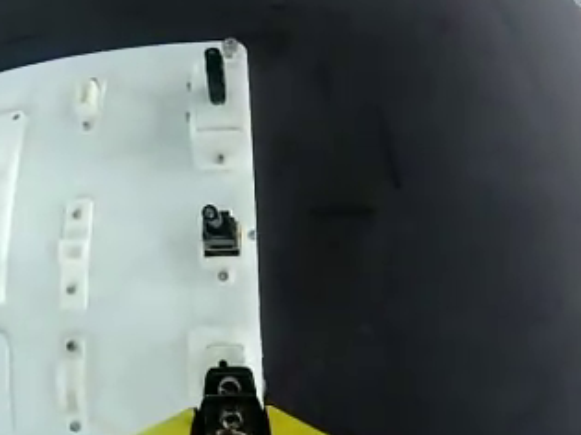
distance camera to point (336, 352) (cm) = 19
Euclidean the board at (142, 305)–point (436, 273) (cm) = 16
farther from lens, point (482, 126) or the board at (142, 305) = point (482, 126)
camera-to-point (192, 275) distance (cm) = 19
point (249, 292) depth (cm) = 19
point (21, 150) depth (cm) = 19
